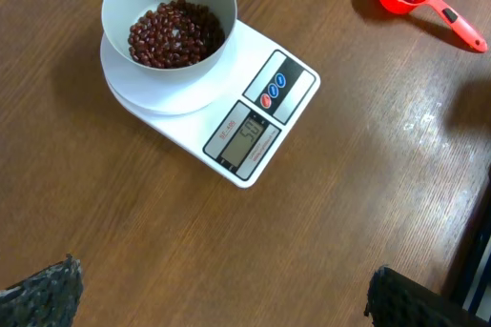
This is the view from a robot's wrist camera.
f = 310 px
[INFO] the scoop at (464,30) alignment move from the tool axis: 27.5cm to the right; 6.3cm up
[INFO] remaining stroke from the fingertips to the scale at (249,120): 24.3cm
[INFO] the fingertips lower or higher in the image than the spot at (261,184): lower
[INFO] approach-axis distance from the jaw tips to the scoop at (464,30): 32.6cm
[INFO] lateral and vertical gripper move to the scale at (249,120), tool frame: 2.0cm to the right; 2.2cm down
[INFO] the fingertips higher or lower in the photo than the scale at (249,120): lower
